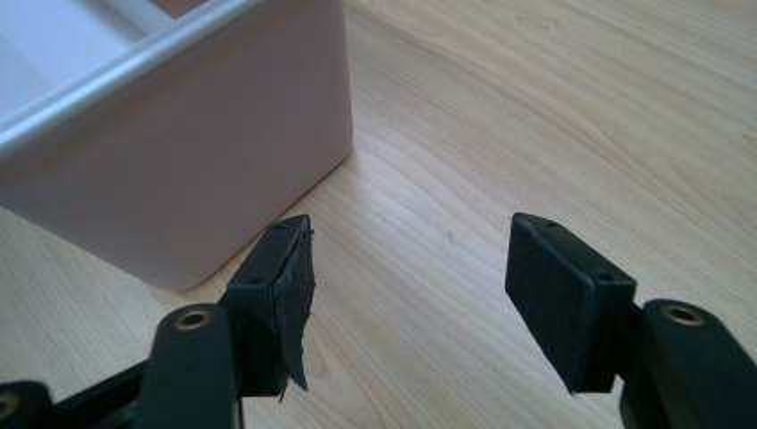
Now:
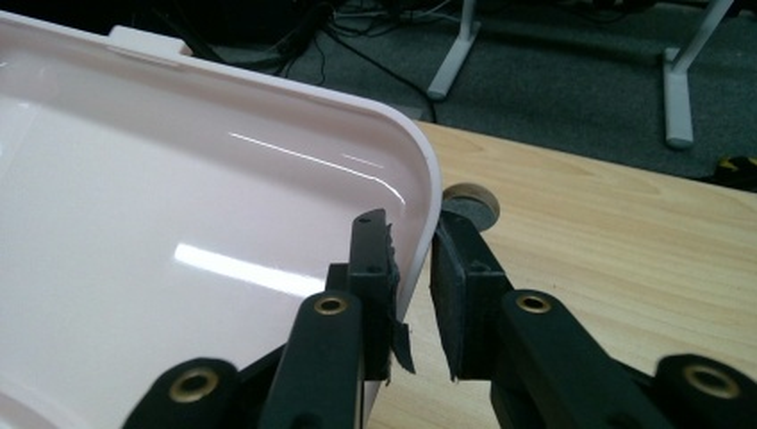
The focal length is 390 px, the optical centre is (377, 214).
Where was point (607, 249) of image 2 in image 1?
[704, 18]
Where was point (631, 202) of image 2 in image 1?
out of view
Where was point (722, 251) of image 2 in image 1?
out of view
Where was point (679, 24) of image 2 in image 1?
out of view
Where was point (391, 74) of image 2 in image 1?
out of view
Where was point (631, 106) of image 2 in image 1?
out of view
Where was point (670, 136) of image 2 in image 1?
out of view
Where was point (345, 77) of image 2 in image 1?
out of view
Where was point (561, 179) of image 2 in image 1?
out of view
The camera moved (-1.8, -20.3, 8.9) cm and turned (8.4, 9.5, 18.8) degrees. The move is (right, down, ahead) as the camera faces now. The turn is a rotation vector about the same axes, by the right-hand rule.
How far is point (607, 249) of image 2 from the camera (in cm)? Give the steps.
In image 1: (704, 18)
Lens distortion: small
With the camera's turn undone = (704, 18) rotated by (-8.4, -9.5, -18.8) degrees = (534, 31)
Parallax in y = 31 − 249 = -218 px
Pixels from centre = 31 − 214 = -183 px
Depth = (focal length × move down − pixels from centre × move ahead) ÷ parallax = (390 × (-20.3) − (-183) × 8.9) ÷ (-218) = (-7917 − (-1628.7)) ÷ (-218) = -6288.3 ÷ (-218) = 28.8 cm
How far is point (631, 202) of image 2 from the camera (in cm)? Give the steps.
In image 1: out of view, so can't triangulate
Depth by eye ≈ 30.6 cm
